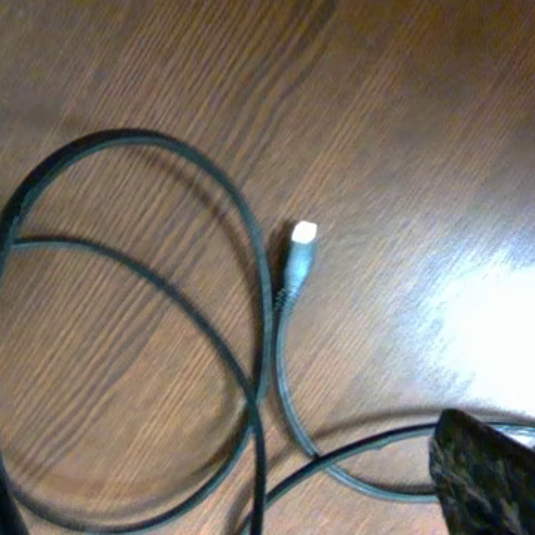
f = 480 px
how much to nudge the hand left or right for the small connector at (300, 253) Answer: right 0.05 meters
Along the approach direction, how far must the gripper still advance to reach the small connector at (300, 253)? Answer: around 0.15 meters
